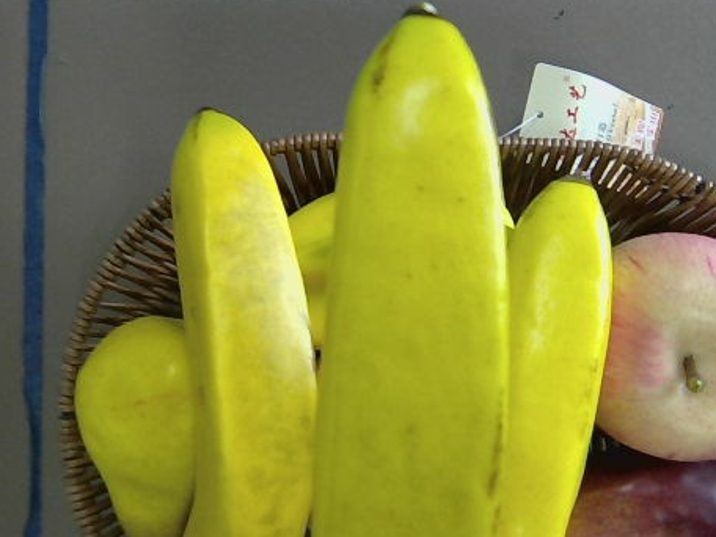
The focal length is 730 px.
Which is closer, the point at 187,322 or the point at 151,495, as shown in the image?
the point at 187,322

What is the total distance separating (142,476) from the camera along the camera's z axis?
26.0cm

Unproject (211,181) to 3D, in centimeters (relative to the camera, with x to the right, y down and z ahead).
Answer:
(-5.1, -3.0, 24.7)

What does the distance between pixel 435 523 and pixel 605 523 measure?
7.12 inches

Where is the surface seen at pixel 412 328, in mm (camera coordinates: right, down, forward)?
(9, 10, 122)

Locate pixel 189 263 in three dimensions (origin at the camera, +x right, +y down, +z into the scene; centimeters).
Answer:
(-5.7, -0.2, 24.4)

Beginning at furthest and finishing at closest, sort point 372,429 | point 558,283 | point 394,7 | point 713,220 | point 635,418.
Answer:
1. point 394,7
2. point 713,220
3. point 635,418
4. point 558,283
5. point 372,429

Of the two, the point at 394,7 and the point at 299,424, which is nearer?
the point at 299,424

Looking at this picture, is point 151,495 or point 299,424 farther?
point 151,495

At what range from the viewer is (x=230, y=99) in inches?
13.06

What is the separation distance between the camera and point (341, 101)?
33.2 cm

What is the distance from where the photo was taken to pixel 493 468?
12.5cm

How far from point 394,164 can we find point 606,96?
21.5 cm

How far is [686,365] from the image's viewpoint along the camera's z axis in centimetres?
25.6

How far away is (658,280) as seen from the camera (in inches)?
10.03

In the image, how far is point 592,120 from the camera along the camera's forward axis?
30.8 cm

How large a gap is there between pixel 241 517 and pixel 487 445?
0.134 meters

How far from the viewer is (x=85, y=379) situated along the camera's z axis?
0.868ft

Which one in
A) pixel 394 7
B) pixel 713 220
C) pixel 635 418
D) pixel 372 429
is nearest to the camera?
pixel 372 429

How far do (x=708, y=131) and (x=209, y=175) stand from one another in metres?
0.228

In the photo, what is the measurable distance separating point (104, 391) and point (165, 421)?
26 millimetres

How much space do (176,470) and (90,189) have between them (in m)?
0.146

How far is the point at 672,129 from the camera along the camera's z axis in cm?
33.3
